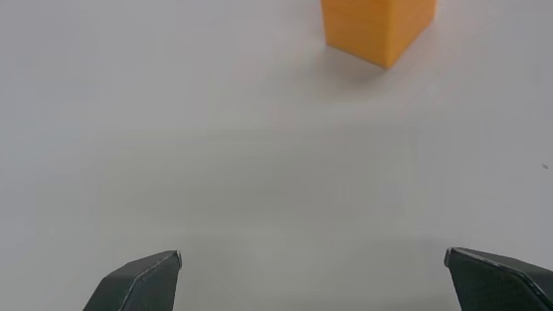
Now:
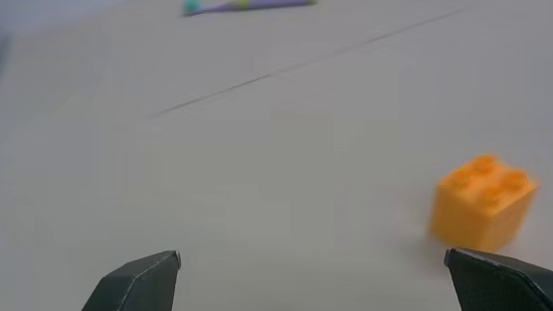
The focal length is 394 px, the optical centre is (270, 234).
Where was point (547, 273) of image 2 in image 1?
on the gripper
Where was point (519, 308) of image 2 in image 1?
on the gripper
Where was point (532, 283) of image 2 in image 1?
on the gripper
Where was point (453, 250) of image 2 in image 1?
on the gripper
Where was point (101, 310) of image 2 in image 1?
on the gripper
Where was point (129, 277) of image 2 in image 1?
on the gripper
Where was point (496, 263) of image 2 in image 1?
on the gripper
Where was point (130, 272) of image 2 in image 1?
on the gripper
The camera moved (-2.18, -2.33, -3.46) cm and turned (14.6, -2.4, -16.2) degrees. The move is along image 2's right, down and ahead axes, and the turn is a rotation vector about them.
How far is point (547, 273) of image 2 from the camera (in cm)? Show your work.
Match in image 1: it moves with the camera, so can't triangulate
Estimated depth ~ 7.2 cm
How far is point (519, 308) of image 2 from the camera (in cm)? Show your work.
Match in image 1: it moves with the camera, so can't triangulate
Estimated depth ~ 7.2 cm
